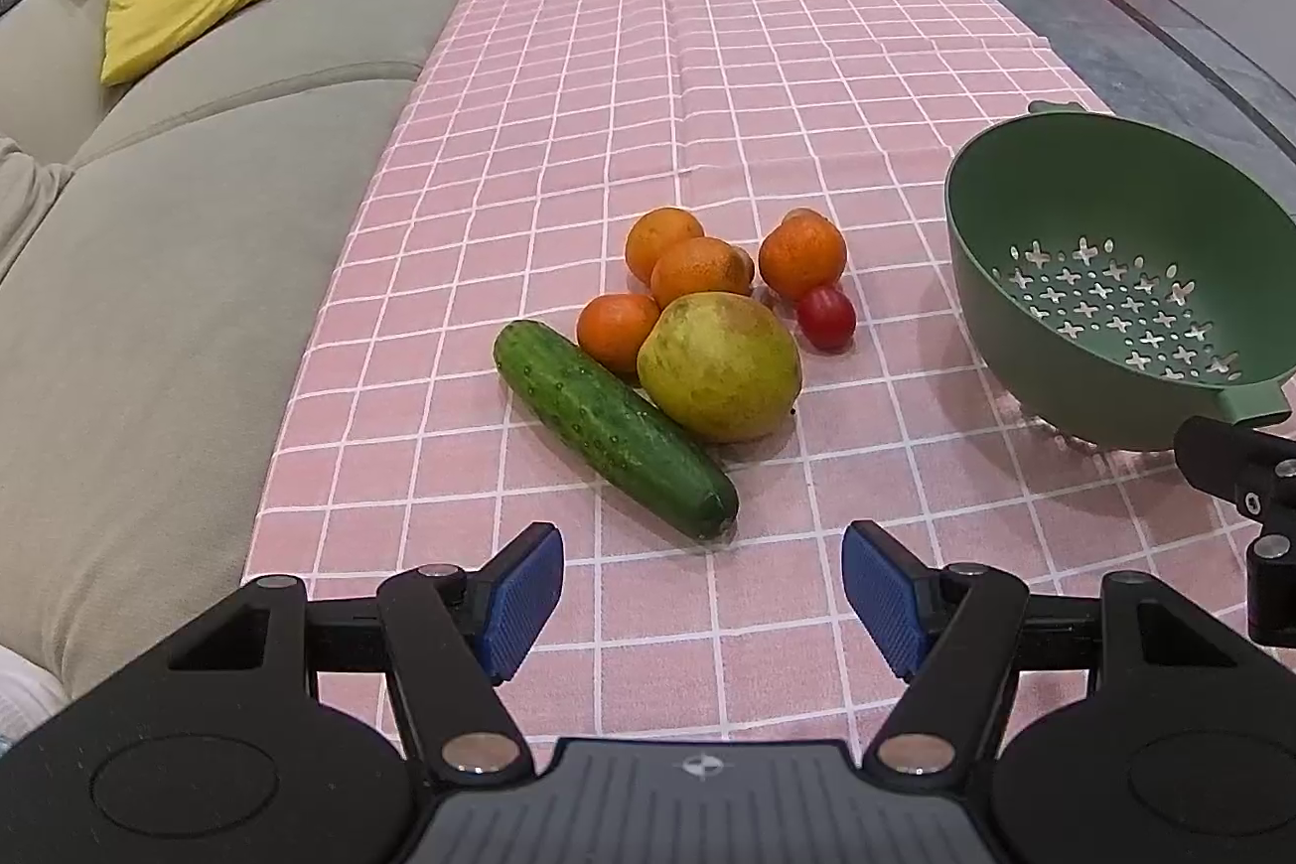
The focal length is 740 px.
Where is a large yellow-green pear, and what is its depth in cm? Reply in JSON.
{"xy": [718, 366], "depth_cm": 28.7}
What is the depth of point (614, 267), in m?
0.417
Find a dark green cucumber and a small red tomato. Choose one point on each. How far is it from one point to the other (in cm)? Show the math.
Dark green cucumber: pixel (614, 425), depth ~ 29.8 cm
Small red tomato: pixel (825, 318), depth ~ 34.7 cm
Offset in the image plane ~ 10.5 cm
Depth offset = 34.7 - 29.8 = 4.9 cm
Distance = sqrt(offset in the image plane**2 + depth offset**2) = sqrt(10.5**2 + 4.9**2) = 11.6 cm
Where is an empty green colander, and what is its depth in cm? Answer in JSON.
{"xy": [1135, 274], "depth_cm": 36.7}
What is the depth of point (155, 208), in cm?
55.7
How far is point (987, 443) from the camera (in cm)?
31.2
